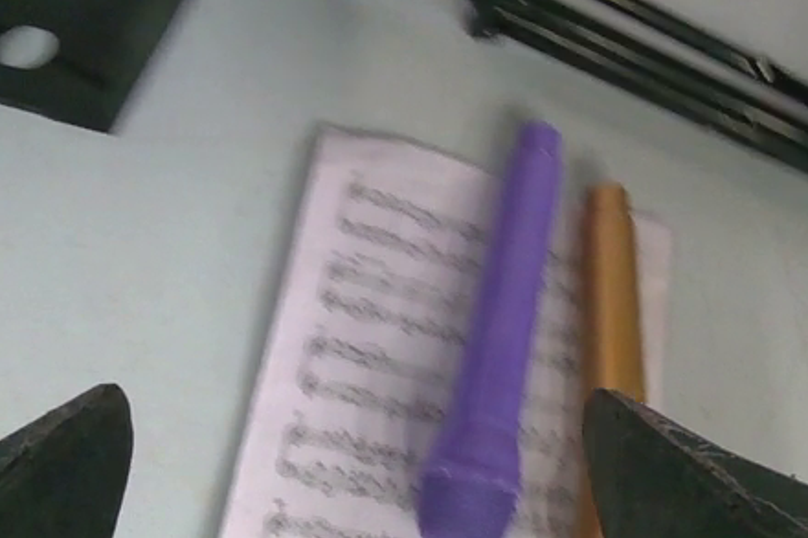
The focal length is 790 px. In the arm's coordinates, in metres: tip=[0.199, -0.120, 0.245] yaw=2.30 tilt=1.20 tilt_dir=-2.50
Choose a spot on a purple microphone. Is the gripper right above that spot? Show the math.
Purple microphone: at (472, 487)
Where the gripper would land: (248, 504)
Offset right in the picture ~ 0.096 m
Offset up in the picture ~ 0.005 m
Picture right, in the arm's axes = (cos(yaw), sin(yaw)) = (cos(2.30), sin(2.30)) = (-0.666, 0.746)
Picture up, in the arm's axes = (-sin(yaw), cos(yaw)) = (-0.746, -0.666)
Move = offset right * picture right + offset up * picture up = 0.096 * (-0.666, 0.746) + 0.005 * (-0.746, -0.666) = (-0.068, 0.068) m
Target = tip + move = (0.199, -0.120) + (-0.068, 0.068) = (0.131, -0.052) m
Distance to move = sqrt((-0.068)**2 + 0.068**2) = 0.096 m
Lined up (within 0.02 m)? 0.096 >= 0.02, so no
